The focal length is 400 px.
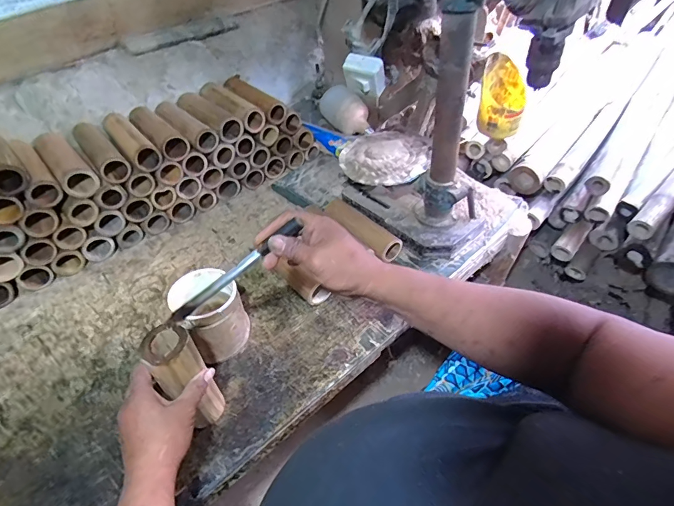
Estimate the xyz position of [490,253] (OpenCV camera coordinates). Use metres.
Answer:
(0.308, 0.001, 0.795)

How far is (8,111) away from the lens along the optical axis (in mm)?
735

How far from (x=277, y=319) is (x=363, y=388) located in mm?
548

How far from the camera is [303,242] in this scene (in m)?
0.436

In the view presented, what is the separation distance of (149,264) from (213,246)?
4.95 inches

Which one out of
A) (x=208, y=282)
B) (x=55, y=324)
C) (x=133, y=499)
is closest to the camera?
(x=133, y=499)

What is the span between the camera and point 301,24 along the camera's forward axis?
3.367ft

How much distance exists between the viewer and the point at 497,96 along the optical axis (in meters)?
0.880

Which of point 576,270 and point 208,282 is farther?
point 576,270

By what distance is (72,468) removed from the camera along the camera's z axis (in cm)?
53.8

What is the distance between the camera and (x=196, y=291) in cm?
60.6

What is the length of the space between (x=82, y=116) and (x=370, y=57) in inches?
25.23

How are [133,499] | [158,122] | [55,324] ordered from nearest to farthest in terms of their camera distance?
[133,499], [55,324], [158,122]

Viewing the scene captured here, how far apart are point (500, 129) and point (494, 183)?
0.729 ft

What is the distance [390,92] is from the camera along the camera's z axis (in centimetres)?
106.0

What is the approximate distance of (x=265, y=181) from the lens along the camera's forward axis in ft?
3.229

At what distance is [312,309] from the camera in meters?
0.704

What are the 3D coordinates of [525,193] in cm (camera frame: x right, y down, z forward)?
(45.7, -14.3, 96.0)

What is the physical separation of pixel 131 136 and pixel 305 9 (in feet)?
1.818

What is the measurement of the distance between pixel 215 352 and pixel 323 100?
708 millimetres

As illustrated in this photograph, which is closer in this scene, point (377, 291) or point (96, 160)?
point (377, 291)

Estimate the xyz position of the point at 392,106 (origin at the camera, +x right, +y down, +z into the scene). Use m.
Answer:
(0.142, -0.371, 1.007)

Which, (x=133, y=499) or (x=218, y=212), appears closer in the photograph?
(x=133, y=499)
